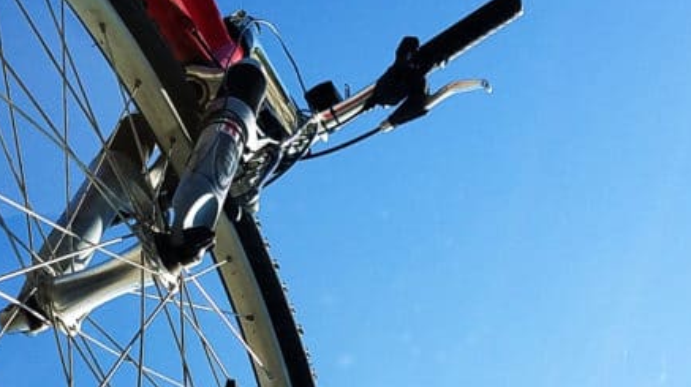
[request] depth from camera for the handlebar near column 416, row 71
(a) 0.9 feet (b) 2.5 feet (c) 1.5 feet (d) 4.1 feet
[reply] d
[request] Depth estimate for the bicycle fork, please.
(a) 4.1 feet (b) 1.9 feet (c) 2.8 feet
[reply] a
[request] Tell me how far it is between the spot at column 143, row 105 and the spot at column 193, row 82.
(a) 0.5 feet (b) 0.3 feet
[reply] b
[request] camera to the spot at column 200, row 24 distance pls
(a) 7.7 feet (b) 4.0 feet (c) 2.0 feet
[reply] b
[request] The handlebar near column 416, row 71 and the bicycle fork near column 136, row 199: distance?
(a) 0.1 feet (b) 0.3 feet (c) 0.5 feet (d) 1.0 feet
[reply] d
[request] Find the depth of the spot at column 184, row 45.
(a) 4.0 feet (b) 6.8 feet
[reply] a
[request] Determine the distance from the spot at column 184, row 45 to the spot at column 200, row 24.
[reply] 0.1 feet
[request] Range to the spot at column 193, row 82?
(a) 0.6 feet (b) 1.1 feet (c) 4.1 feet (d) 2.1 feet
[reply] c
